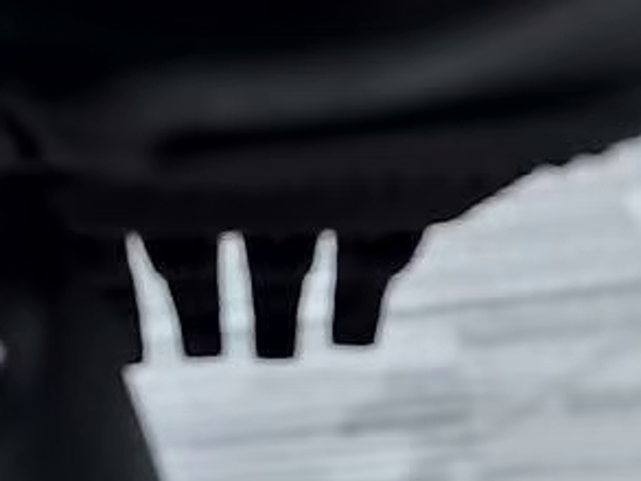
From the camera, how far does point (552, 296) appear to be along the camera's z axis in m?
0.644

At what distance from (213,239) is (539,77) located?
2.06 inches

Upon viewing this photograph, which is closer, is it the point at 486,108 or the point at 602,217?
the point at 486,108

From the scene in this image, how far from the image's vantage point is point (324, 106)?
0.060 meters

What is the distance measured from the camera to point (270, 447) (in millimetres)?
609

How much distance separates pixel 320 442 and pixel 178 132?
0.581 meters

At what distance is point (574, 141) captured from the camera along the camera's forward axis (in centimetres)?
6.7

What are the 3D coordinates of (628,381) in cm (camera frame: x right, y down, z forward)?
(27.3, 12.7, 60.0)

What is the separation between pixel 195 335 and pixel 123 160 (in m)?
0.079

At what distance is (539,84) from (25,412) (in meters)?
0.061

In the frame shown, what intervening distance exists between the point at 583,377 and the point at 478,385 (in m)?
0.091

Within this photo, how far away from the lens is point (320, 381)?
0.632 meters

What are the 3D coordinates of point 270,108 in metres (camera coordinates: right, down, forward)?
(-0.004, -0.011, 0.059)

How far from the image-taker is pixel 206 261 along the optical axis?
10.5 centimetres

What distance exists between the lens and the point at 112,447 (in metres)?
0.081

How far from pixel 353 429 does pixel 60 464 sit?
559 mm

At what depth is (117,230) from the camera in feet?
0.249

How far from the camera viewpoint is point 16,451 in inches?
2.68

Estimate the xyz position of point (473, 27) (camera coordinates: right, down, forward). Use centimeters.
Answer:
(1.2, -1.7, 5.8)

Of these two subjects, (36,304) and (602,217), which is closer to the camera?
(36,304)

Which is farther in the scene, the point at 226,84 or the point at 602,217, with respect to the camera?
the point at 602,217
